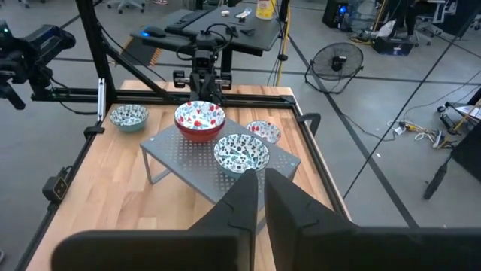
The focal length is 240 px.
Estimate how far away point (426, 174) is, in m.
2.022
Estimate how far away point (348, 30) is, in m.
4.719
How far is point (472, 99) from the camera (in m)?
2.711
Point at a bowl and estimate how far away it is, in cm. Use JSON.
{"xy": [129, 115], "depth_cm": 85.5}
